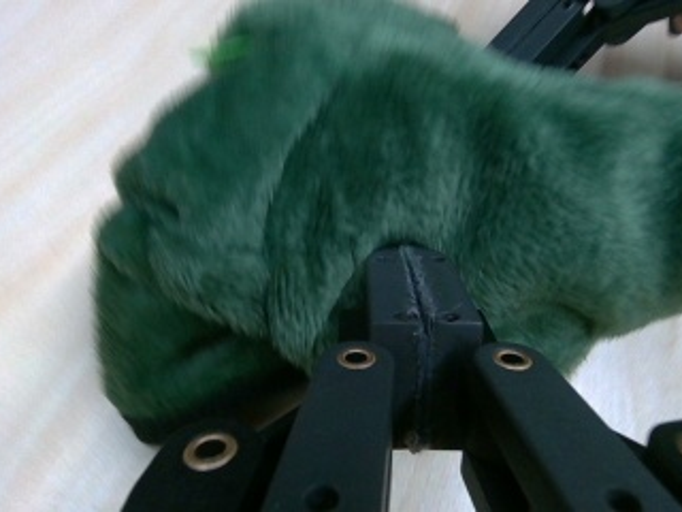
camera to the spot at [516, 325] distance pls about 3.6 inches
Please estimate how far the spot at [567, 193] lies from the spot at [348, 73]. about 2.2 inches
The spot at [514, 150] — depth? about 3.9 inches
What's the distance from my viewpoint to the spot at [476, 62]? about 4.0 inches
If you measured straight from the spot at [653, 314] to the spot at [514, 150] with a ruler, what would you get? about 2.0 inches
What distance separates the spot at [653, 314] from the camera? about 4.1 inches
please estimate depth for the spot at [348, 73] about 4.2 inches
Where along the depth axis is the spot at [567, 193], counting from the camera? about 3.8 inches
